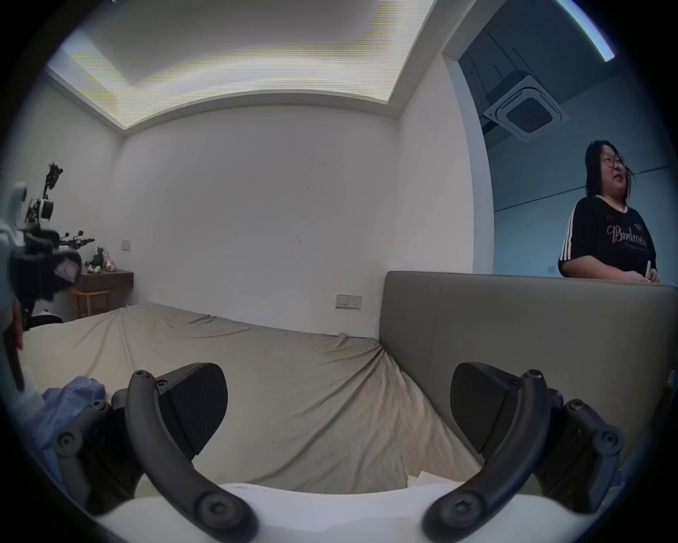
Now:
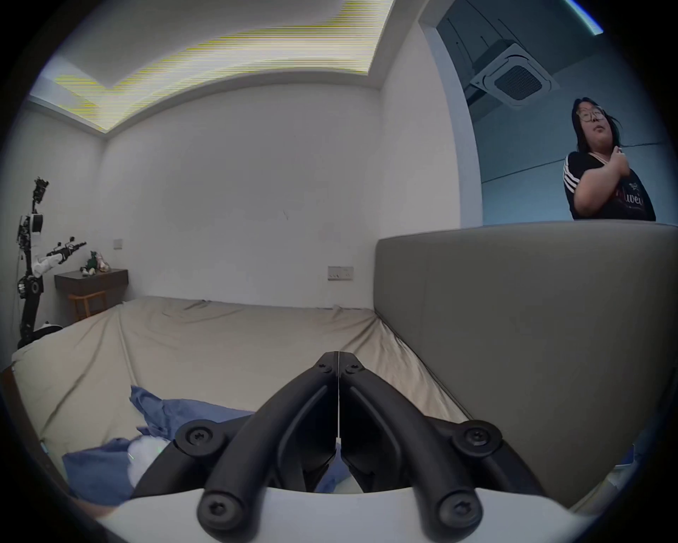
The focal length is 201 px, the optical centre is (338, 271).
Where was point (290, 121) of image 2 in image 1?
[309, 145]
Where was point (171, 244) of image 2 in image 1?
[180, 255]
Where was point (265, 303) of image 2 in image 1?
[271, 325]
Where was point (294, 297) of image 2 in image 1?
[301, 322]
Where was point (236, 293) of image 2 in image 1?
[243, 312]
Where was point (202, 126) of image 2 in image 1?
[222, 140]
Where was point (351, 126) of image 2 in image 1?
[369, 155]
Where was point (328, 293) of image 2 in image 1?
[335, 320]
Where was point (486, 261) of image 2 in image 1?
[497, 310]
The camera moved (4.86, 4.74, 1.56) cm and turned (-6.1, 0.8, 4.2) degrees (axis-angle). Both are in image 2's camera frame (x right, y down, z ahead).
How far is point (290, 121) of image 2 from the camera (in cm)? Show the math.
In image 1: (309, 145)
Lens distortion: too large to triangulate
Estimated depth ≈ 123.8 cm
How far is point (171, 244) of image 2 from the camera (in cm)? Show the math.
In image 1: (180, 255)
Lens distortion: too large to triangulate
Estimated depth ≈ 124.3 cm
